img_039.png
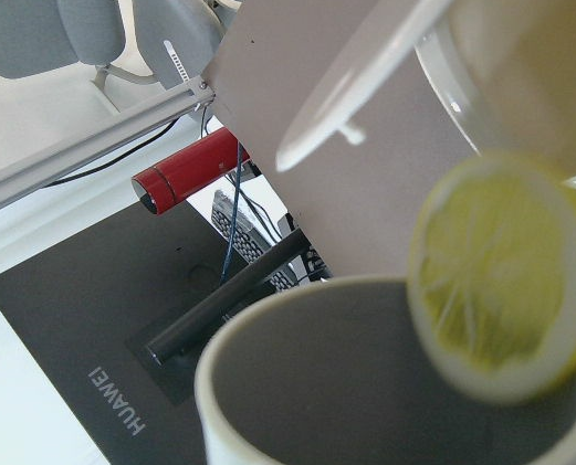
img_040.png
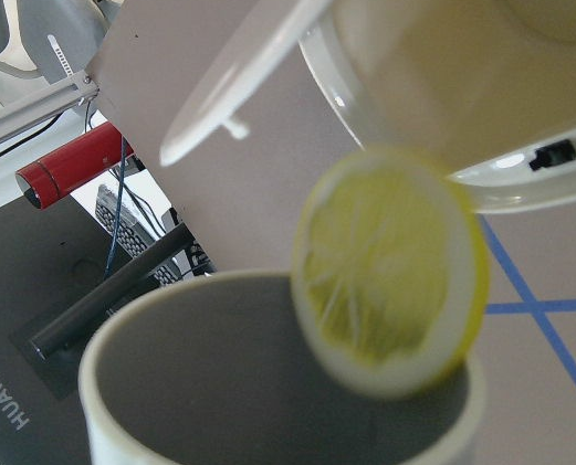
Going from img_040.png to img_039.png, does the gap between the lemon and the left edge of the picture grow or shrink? grow
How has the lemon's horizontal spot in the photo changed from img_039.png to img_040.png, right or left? left
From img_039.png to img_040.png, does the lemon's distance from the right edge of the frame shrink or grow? grow
